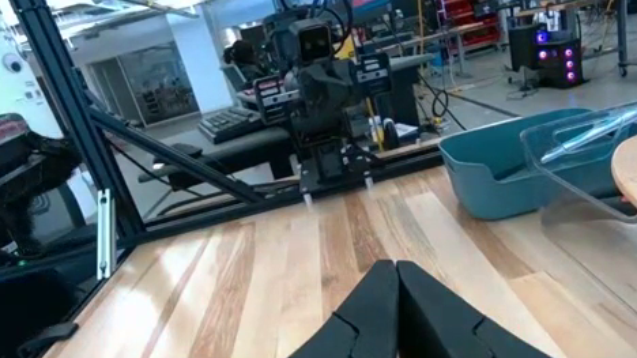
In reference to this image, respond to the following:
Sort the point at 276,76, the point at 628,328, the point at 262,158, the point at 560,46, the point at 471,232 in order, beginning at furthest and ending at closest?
the point at 560,46 → the point at 262,158 → the point at 276,76 → the point at 471,232 → the point at 628,328

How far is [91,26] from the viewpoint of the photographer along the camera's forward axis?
4987mm

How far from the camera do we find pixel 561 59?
4.586 meters

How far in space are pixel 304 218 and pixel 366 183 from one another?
13.3 centimetres

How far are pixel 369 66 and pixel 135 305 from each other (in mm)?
437

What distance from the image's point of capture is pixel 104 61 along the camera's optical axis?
509.3 cm

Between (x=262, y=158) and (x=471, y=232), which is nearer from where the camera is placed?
(x=471, y=232)

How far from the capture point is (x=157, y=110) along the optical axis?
5223mm

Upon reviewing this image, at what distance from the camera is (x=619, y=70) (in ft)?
14.893

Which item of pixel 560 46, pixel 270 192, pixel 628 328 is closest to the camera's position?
pixel 628 328

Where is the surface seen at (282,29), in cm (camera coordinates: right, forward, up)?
(-4.7, 61.8, 20.3)

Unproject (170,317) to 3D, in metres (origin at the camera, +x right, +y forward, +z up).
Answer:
(-0.166, 0.507, -0.158)

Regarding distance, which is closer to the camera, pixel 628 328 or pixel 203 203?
pixel 628 328

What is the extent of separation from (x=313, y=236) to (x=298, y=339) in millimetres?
226

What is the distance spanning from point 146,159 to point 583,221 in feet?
2.291

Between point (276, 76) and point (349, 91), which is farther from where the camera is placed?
point (276, 76)

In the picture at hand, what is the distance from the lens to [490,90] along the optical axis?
5252 mm

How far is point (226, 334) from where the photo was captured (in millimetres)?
444

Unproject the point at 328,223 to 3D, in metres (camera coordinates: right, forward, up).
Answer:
(0.016, 0.645, -0.066)

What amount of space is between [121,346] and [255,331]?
0.154 m

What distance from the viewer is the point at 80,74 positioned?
2.393ft

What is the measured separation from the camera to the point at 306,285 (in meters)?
0.493

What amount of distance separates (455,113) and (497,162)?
4.308m
